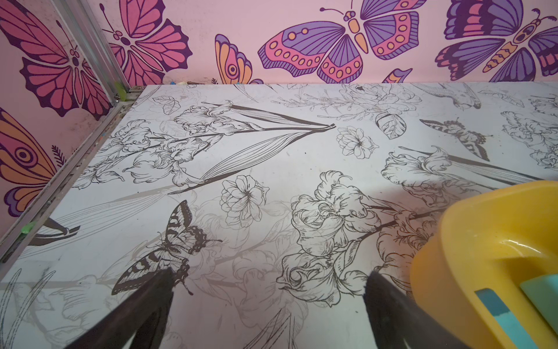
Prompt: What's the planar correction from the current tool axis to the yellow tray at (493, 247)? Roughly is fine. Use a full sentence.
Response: In the gripper's frame, pointing the fingers straight at the yellow tray at (493, 247) calls for a shift of 20 centimetres right and 5 centimetres down.

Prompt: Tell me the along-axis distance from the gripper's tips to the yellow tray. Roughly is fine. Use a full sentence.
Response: In the gripper's forward direction, the gap from the tips to the yellow tray measures 7 centimetres.

